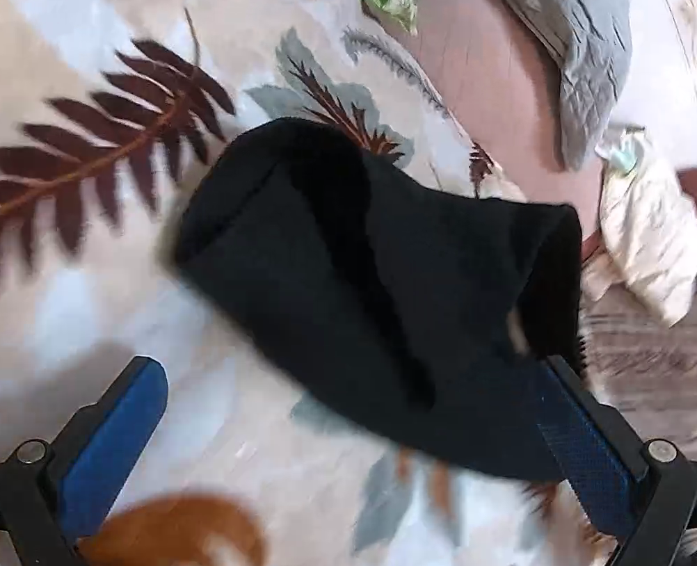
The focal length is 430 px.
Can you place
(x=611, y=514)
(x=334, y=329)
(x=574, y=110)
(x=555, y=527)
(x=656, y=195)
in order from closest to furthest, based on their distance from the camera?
(x=611, y=514) < (x=334, y=329) < (x=555, y=527) < (x=574, y=110) < (x=656, y=195)

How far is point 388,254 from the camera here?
0.19 m

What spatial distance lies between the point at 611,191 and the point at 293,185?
75.5cm

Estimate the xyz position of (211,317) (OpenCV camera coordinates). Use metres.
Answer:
(-0.050, 0.013, 0.152)

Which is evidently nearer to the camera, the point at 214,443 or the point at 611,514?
the point at 611,514

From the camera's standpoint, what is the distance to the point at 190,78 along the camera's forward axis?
6.90 inches

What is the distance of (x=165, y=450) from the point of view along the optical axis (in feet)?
0.39

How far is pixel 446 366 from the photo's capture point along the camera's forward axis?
0.21 m

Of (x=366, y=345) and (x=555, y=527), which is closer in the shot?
(x=366, y=345)

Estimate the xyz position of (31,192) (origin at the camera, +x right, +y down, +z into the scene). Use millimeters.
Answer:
(-100, -25, 106)

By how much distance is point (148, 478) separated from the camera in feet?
0.37

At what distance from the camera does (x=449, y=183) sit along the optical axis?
412 millimetres

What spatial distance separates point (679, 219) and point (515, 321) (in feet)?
1.94

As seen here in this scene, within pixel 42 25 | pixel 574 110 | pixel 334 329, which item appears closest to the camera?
pixel 42 25

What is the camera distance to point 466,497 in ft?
0.83

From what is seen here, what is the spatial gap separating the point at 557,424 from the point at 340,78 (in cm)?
28.6

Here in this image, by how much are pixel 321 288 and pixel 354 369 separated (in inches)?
1.51

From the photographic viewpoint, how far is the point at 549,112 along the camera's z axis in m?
0.58

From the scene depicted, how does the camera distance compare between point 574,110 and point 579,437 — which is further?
point 574,110

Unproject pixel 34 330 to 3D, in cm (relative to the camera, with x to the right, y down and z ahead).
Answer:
(-8.9, 1.6, 9.9)

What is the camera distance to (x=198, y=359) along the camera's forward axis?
142 mm

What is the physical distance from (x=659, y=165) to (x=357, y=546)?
3.053 feet

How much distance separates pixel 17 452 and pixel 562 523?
514 mm
